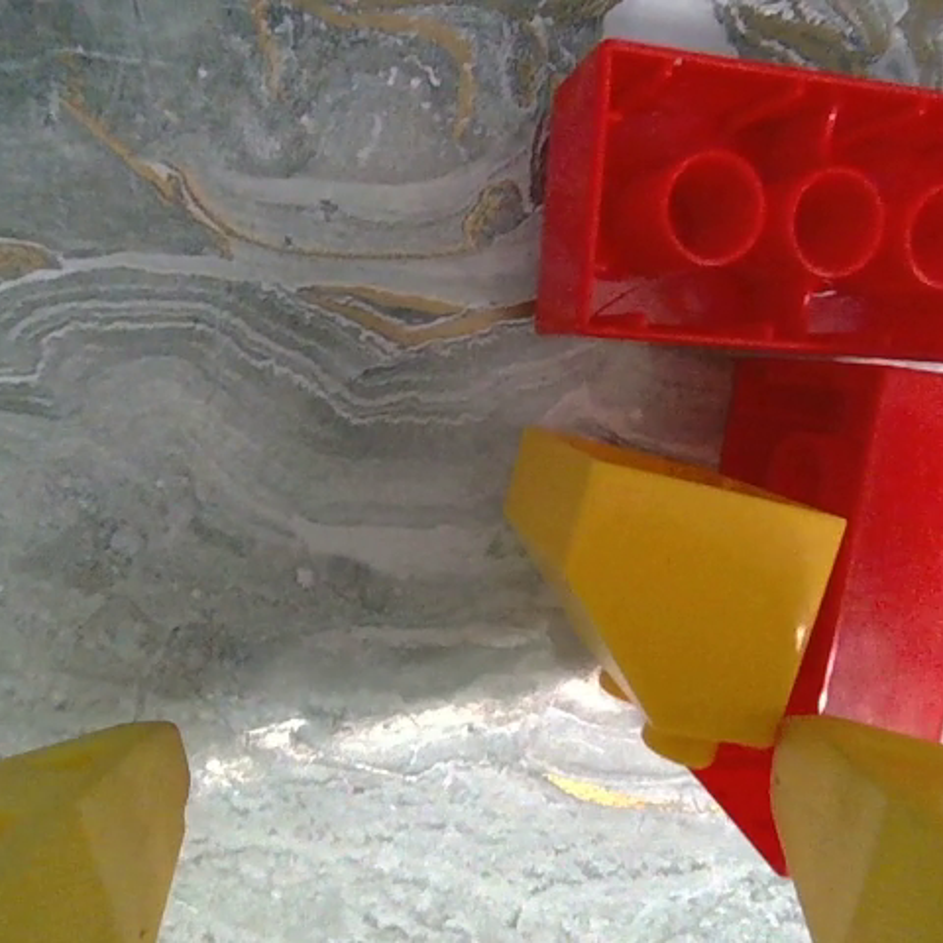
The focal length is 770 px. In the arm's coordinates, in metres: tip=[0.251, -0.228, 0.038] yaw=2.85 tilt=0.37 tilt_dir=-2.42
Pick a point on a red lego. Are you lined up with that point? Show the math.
Red lego: pixel (737, 205)
Spot straight below the gripper: (444, 686)
Error right in the image ≈ 0.031 m
Error up in the image ≈ 0.067 m
Image right, in the arm's axes = (cos(yaw), sin(yaw)) = (cos(2.85), sin(2.85)) = (-0.958, 0.287)
Image up, in the arm's axes = (-sin(yaw), cos(yaw)) = (-0.287, -0.958)
Move = error right × image right + error up × image up = 0.031 × (-0.958, 0.287) + 0.067 × (-0.287, -0.958) = (-0.049, -0.055) m
New position = tip + move = (0.251, -0.228) + (-0.049, -0.055) = (0.202, -0.283) m
Length of the move = √((-0.049)² + (-0.055)²) = 0.074 m
Lined up (within 0.02 m)? 0.074 ≥ 0.02, so no
